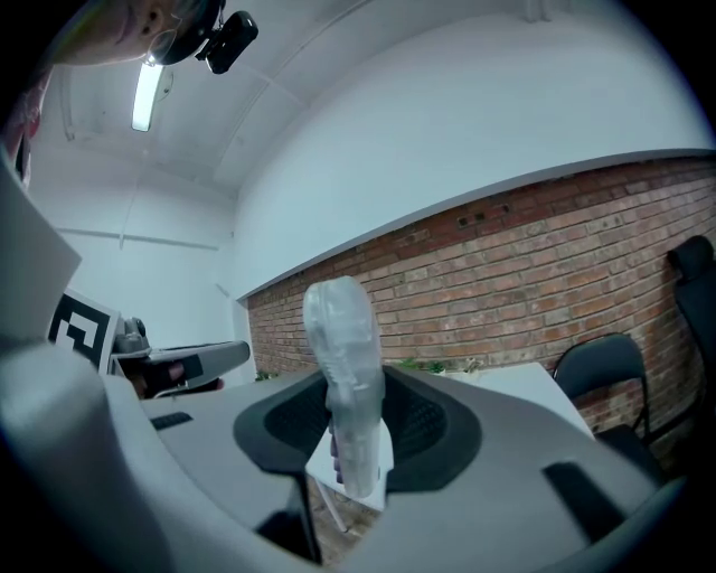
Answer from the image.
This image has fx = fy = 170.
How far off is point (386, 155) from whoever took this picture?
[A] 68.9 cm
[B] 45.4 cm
[A]

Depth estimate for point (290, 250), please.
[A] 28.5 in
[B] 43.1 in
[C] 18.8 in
[B]

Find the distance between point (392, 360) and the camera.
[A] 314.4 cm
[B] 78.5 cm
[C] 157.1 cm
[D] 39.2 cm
[B]

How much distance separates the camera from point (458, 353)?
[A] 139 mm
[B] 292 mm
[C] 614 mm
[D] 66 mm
[C]

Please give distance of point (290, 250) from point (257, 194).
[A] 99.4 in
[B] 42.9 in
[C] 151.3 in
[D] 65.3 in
[B]

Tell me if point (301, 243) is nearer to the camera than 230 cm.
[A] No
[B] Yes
[B]

